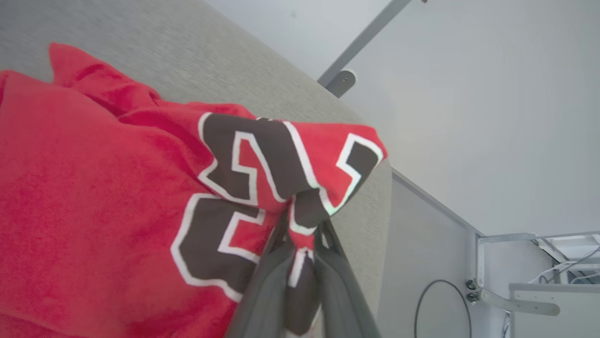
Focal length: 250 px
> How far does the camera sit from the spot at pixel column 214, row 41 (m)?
0.264 meters
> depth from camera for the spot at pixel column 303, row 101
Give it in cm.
31.4 centimeters
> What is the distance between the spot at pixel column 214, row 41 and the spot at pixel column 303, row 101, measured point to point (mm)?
120 millimeters
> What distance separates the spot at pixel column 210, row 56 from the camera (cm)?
25.3 centimeters
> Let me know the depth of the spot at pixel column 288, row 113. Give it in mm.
291 millimeters
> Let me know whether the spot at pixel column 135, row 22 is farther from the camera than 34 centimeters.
no
